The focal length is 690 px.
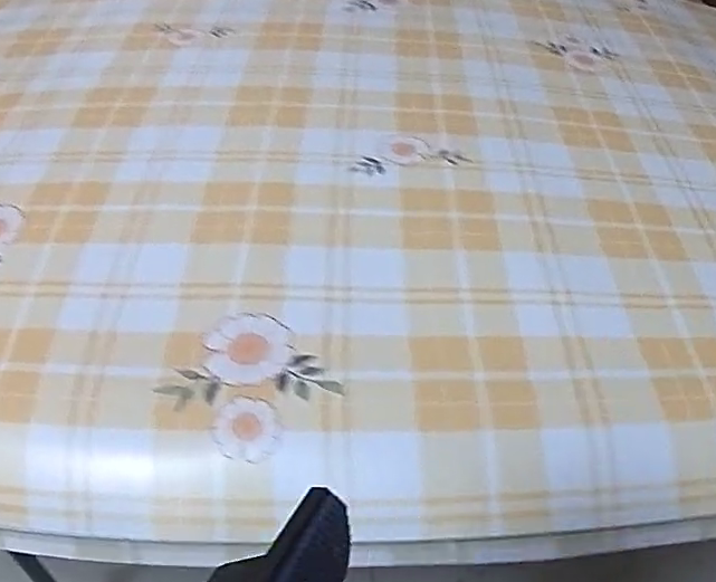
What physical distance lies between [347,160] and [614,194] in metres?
0.156

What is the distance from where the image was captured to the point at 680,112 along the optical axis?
457mm

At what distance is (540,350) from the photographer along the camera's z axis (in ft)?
0.956

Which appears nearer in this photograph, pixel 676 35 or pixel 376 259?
pixel 376 259

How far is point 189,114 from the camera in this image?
41.2 cm

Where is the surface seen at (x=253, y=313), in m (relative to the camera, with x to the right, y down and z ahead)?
(-0.047, 0.009, 0.302)

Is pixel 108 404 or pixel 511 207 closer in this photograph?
pixel 108 404

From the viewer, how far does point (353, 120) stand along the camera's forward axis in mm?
414

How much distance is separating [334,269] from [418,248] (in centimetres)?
4.4

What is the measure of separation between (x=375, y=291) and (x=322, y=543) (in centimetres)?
22.0

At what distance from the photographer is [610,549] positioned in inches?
10.06

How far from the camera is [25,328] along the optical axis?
0.953 feet

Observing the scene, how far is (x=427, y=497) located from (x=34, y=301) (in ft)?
0.661

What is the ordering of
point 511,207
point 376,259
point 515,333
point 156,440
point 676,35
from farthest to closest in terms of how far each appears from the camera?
point 676,35
point 511,207
point 376,259
point 515,333
point 156,440

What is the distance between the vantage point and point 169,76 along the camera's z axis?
1.467 ft

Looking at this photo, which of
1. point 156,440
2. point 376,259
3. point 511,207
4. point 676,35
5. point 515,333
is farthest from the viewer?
point 676,35

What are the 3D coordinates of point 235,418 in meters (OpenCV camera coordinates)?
(-0.049, 0.048, 0.264)

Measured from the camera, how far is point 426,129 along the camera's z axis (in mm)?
411

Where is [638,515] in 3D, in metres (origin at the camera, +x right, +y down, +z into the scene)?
(0.109, 0.092, 0.250)

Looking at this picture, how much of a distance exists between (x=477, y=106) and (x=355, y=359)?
0.223 meters

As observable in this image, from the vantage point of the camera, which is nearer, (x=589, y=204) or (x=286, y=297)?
(x=286, y=297)

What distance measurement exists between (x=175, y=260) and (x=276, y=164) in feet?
0.289

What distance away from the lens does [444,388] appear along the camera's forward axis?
0.276m
